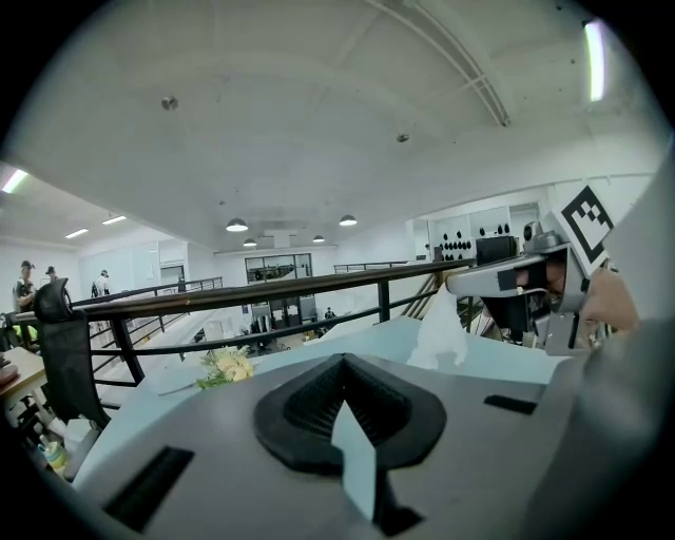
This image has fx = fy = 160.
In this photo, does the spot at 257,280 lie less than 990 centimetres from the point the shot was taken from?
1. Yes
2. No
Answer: 1.
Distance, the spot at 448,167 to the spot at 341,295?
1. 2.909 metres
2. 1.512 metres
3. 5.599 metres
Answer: 3.
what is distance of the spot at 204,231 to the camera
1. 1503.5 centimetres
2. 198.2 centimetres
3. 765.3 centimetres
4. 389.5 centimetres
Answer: 4.
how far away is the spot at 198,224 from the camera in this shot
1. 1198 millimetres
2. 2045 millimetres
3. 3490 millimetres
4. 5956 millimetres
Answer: 3.
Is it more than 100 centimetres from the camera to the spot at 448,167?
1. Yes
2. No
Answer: 1.
